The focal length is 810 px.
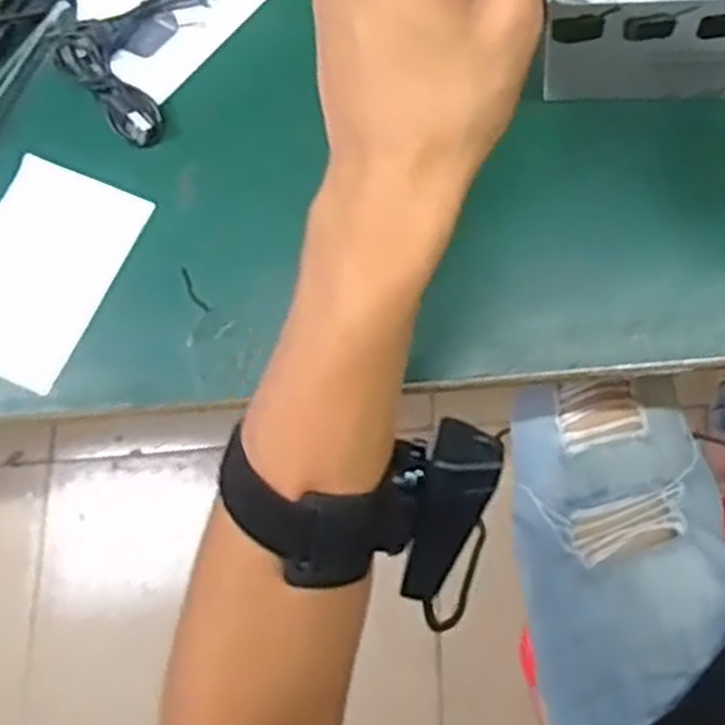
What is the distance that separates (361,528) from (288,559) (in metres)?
0.03

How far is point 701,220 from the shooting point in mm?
439

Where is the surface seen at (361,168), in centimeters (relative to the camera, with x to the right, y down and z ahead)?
(0.1, -6.7, 27.9)

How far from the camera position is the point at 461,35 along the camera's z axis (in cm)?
25.2

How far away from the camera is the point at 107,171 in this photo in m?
0.43

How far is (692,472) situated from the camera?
1.745 ft

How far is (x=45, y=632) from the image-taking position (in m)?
1.23

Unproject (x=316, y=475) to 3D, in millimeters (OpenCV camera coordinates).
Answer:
(-12, 37, 320)

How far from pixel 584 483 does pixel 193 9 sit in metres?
0.37

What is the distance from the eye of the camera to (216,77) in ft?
1.45

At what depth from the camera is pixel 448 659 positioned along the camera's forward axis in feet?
3.68

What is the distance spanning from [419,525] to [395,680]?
2.694ft

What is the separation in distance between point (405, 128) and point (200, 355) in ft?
0.64

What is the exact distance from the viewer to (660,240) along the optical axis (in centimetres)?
45.5

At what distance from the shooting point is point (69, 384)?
0.43m

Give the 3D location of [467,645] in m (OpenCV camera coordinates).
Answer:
(0.148, 0.344, 1.123)

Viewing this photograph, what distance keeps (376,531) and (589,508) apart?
0.781 feet

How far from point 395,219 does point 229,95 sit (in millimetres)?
206
